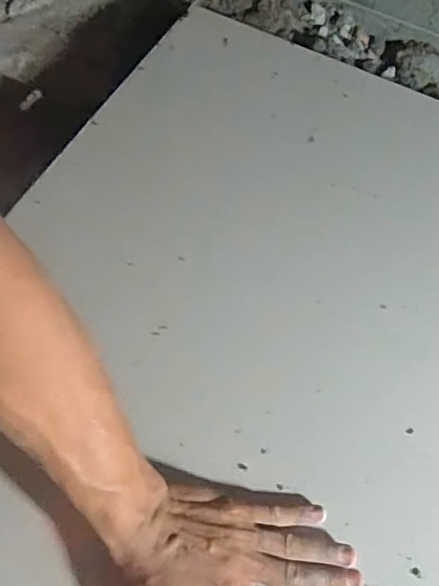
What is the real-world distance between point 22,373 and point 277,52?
0.586 m

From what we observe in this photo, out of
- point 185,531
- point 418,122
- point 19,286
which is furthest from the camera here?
point 418,122

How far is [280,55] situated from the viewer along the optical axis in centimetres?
72.0

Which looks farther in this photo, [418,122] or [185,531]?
[418,122]

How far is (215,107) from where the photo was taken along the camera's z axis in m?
0.701

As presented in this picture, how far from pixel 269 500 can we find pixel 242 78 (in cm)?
53.4

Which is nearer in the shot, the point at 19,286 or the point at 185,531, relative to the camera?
the point at 19,286

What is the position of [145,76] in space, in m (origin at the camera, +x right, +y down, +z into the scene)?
(-0.089, -0.276, 0.696)

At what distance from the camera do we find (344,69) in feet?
2.294

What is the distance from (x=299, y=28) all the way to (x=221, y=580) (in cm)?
78.2

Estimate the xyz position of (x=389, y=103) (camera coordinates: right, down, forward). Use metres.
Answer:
(0.229, -0.252, 0.676)

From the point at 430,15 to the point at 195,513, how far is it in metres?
0.764

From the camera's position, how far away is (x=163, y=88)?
0.697 meters

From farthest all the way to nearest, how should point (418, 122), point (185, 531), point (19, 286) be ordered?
point (418, 122) > point (185, 531) > point (19, 286)

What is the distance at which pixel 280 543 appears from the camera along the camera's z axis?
41.6cm

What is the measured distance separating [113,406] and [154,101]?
454 mm

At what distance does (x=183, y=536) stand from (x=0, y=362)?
191 millimetres

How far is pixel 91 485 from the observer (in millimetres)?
366

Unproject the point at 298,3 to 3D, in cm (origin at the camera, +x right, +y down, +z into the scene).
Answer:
(13.1, -46.5, 83.3)

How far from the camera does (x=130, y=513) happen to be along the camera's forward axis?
15.09 inches

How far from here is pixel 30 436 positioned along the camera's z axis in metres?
0.342

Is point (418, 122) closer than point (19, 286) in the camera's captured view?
No

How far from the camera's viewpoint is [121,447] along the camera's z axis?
1.227 ft
